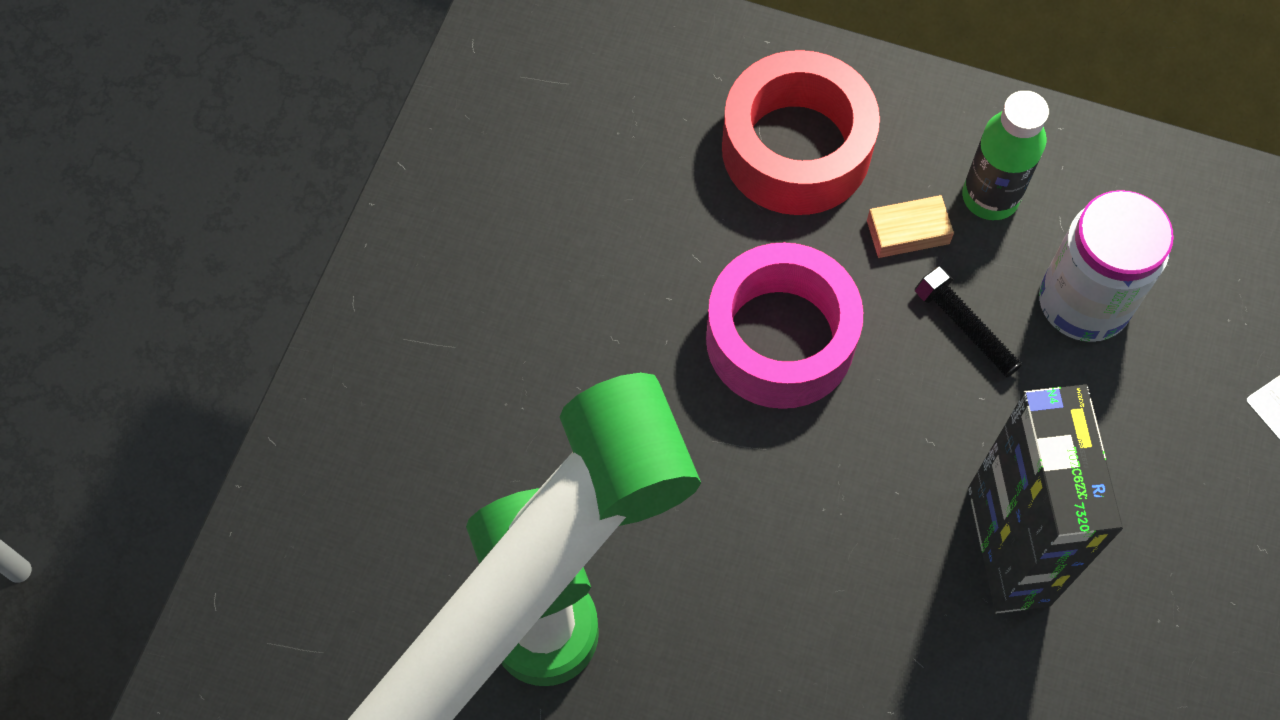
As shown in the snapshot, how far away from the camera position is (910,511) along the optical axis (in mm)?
1128

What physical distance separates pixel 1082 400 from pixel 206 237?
1.353 m

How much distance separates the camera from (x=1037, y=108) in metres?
1.115

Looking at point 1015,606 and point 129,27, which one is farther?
point 129,27

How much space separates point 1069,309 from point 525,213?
0.403 m

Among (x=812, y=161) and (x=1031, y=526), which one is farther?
(x=812, y=161)

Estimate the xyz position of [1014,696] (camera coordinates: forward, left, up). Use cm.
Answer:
(107.8, -24.9, -22.3)

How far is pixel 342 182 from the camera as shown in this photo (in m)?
2.068

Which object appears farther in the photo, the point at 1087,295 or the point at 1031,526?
the point at 1087,295

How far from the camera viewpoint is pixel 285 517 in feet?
3.694

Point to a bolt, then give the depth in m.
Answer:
(966,319), 1.165 m

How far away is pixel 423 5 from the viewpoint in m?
2.173

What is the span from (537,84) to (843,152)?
0.819 feet

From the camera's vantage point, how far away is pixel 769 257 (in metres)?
1.151

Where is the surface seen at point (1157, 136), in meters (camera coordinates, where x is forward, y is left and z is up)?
(1.245, -0.397, 0.171)

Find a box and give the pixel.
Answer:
[1043,499]

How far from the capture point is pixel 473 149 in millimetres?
1240

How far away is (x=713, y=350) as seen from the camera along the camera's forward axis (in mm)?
1147

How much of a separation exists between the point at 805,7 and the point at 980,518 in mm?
925
